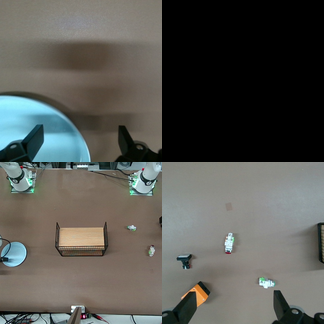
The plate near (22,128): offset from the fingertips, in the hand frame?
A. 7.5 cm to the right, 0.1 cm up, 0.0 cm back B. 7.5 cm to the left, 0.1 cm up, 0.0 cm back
B
